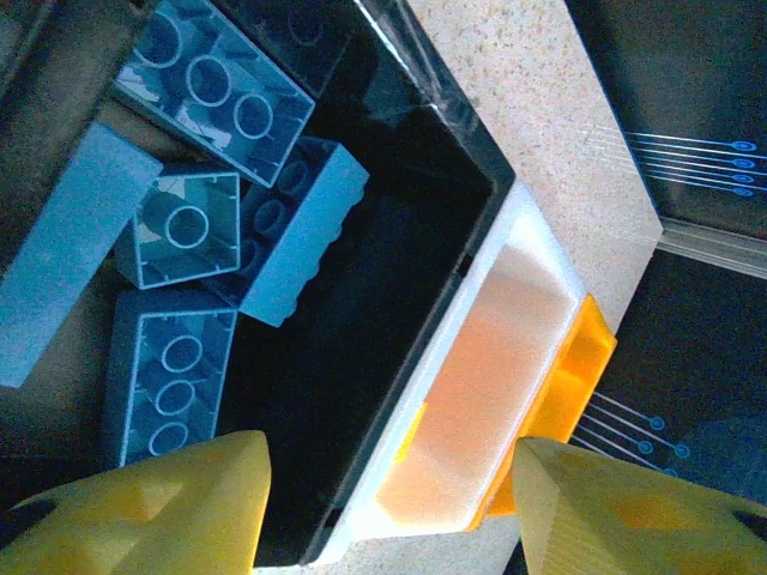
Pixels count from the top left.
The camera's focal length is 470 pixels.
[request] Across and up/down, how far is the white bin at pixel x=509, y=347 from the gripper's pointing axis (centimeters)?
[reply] 6.1 cm to the right; 6.3 cm down
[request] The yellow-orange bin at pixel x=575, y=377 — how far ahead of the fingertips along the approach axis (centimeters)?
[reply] 20.2 cm
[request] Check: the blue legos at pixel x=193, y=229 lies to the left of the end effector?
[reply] Yes
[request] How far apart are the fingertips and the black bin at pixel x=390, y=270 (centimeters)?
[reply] 7.5 cm
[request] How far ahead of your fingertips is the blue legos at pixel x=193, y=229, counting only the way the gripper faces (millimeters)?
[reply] 60 mm
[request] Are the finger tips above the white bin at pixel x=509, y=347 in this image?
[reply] No
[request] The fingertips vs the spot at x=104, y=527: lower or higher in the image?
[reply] Higher
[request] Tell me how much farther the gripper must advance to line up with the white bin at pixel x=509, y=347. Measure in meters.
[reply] 0.131 m
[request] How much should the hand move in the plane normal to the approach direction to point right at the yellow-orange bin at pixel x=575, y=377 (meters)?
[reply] 0.133 m to the right; 0.137 m down
